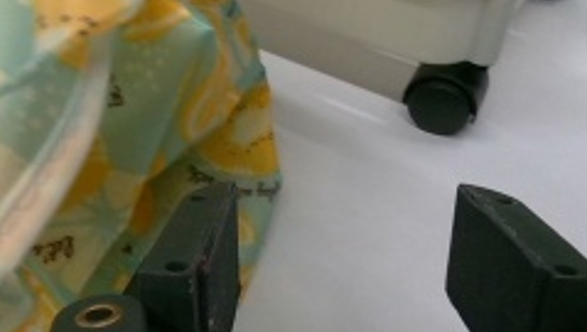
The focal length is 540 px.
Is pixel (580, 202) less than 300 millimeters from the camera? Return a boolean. True
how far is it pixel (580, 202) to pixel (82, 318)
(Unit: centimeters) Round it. Just about 22 centimeters.
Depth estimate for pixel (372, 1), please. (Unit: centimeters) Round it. Estimated at 24 centimeters.
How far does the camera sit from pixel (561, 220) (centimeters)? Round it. Maybe 22 centimeters.
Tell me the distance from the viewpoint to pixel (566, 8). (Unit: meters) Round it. Maybe 0.35 meters.
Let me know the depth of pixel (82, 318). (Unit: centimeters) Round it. The camera is 7 centimeters from pixel (82, 318).
